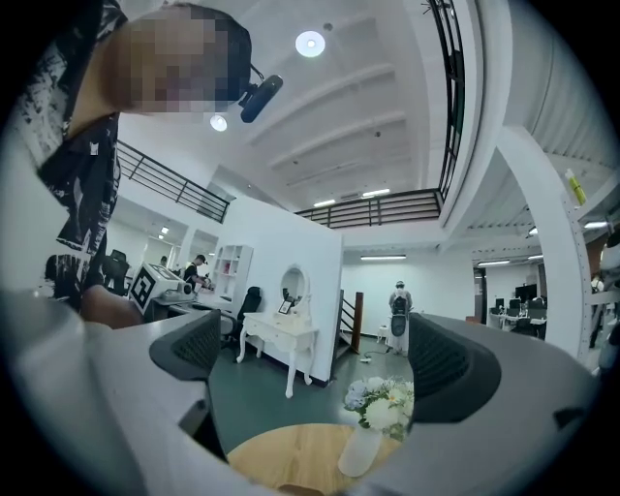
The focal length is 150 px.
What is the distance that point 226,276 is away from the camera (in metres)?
3.204

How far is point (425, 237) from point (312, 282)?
2692 millimetres

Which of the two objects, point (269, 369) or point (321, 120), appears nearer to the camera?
point (269, 369)

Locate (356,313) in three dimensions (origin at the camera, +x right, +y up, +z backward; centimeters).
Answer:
(103.4, -150.9, -300.9)

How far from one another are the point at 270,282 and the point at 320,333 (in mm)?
1250

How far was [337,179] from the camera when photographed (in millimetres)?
6896

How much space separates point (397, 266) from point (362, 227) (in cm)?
179.5

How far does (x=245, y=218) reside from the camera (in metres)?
3.816

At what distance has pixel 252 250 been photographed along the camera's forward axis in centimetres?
314.2

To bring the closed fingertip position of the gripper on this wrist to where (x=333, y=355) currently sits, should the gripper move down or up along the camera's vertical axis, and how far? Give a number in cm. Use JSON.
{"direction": "down", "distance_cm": 142.0}

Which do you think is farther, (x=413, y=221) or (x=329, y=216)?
(x=329, y=216)

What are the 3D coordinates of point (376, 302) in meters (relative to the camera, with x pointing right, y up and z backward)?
(2.020, -1.756, -4.110)

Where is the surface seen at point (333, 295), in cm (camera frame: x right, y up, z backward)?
(30.8, -66.6, -186.3)

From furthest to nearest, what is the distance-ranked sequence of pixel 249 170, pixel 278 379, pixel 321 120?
pixel 249 170
pixel 321 120
pixel 278 379

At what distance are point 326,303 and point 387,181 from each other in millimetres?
6843

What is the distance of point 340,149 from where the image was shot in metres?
5.294

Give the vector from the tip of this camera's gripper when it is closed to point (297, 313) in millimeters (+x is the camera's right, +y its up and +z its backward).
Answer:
(-170, -915, -1868)

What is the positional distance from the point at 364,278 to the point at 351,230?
1768mm

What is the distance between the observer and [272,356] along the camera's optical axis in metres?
2.044

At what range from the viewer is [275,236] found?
2865 mm

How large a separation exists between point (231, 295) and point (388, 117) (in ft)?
22.856

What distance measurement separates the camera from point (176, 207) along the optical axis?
11.229ft

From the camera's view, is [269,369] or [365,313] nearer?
[269,369]

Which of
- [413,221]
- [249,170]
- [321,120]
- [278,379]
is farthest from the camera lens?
[249,170]

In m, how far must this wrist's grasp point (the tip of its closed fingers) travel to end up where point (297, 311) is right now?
2.098

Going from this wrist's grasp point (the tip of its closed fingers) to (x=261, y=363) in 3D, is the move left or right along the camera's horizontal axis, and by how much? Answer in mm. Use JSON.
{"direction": "left", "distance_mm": 773}

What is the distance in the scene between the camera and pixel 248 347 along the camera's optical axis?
7.642ft
